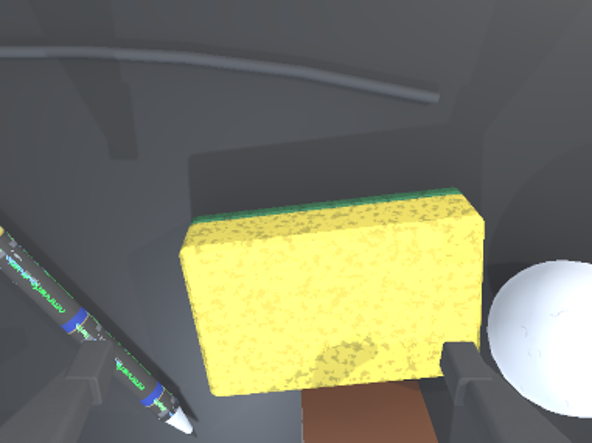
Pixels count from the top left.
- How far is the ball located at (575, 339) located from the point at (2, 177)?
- 22.3cm.
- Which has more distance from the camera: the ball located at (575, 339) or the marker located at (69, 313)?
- The marker.
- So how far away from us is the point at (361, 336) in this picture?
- 20.5cm.
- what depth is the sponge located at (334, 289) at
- 19.5cm.
